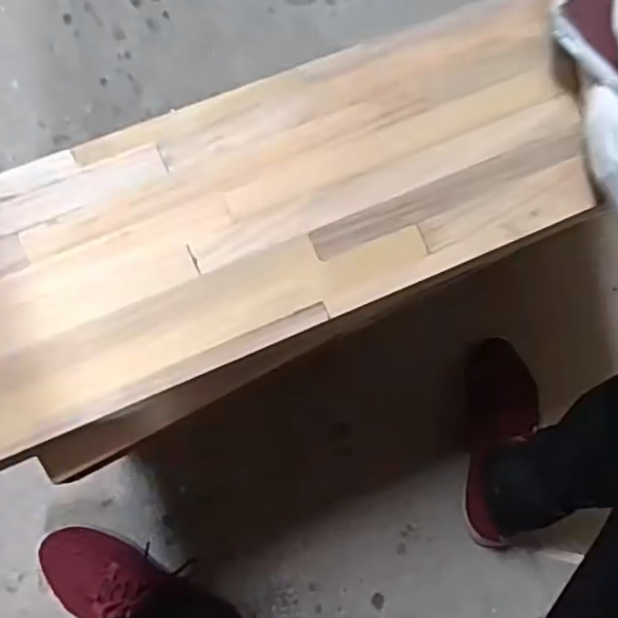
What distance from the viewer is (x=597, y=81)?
0.423 m

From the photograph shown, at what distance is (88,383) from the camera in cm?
38.2

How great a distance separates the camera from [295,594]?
655 mm

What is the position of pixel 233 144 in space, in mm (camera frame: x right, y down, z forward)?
(-42, -91, 420)

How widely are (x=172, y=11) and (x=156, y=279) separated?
0.527 metres

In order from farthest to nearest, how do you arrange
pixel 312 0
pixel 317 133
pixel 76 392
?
pixel 312 0, pixel 317 133, pixel 76 392

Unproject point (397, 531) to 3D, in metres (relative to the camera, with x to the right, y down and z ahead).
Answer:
(0.099, 0.249, 0.682)

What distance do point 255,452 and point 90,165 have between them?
367mm

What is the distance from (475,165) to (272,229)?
0.133 meters

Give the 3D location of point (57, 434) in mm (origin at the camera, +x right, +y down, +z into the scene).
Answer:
(-141, 74, 376)

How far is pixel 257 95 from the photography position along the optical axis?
16.93 inches

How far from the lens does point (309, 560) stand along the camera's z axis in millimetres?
668

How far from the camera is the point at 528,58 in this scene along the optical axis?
442 mm

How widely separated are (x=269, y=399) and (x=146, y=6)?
17.95 inches

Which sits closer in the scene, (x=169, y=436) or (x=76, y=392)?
(x=76, y=392)

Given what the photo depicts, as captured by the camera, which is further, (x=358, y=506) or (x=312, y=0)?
(x=312, y=0)

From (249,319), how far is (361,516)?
1.241ft

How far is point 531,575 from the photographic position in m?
0.656

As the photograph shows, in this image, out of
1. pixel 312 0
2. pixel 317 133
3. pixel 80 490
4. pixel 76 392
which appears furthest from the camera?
pixel 312 0

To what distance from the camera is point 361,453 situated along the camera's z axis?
701mm

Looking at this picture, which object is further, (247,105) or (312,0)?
(312,0)

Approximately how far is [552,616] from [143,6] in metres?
0.756

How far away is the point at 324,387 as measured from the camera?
2.321ft
